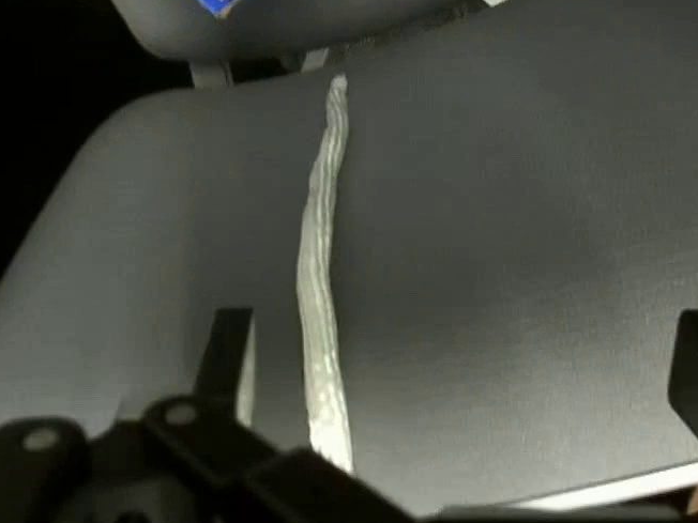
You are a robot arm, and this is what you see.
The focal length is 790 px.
<question>Give me the range from the camera to the spot at (427,388). (in inches)</question>
<answer>11 in</answer>
<question>Which is nearer in depth, the spot at (598,290) or the spot at (593,109)?</question>
<answer>The spot at (598,290)</answer>
<question>How far is the spot at (558,56) from me, looking through this camera? (in inches)</question>
<answer>16 in</answer>
<question>what is distance between the spot at (585,215) and the spot at (593,109)
(in inches)</question>
<answer>3 in</answer>
<question>Please tell me the depth of the spot at (665,226) as seen from the camera. (in inches)</question>
<answer>12 in</answer>
<question>Compute the depth of the spot at (585,215) in camera coordinates. (in inches)</question>
<answer>13 in</answer>
<question>How far away does the spot at (665,142) sit from the point where this was shot? (in inches)</question>
<answer>13 in</answer>
